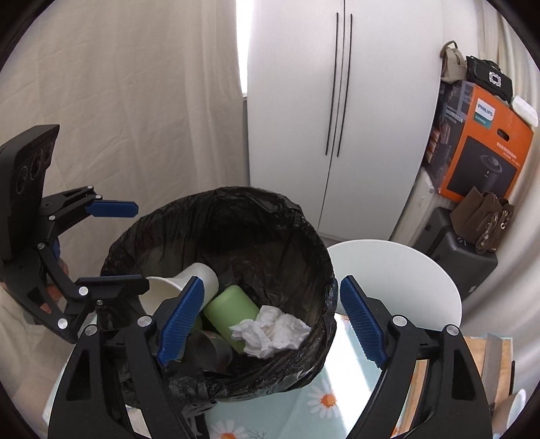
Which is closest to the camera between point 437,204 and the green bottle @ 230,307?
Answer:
green bottle @ 230,307
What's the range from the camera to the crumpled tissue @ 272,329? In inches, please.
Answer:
8.5
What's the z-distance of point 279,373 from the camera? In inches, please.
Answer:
4.4
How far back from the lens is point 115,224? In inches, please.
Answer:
20.0
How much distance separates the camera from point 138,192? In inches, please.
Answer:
22.5
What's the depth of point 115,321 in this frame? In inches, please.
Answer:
5.9
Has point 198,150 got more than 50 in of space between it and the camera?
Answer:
nope
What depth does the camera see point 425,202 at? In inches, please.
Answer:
32.1
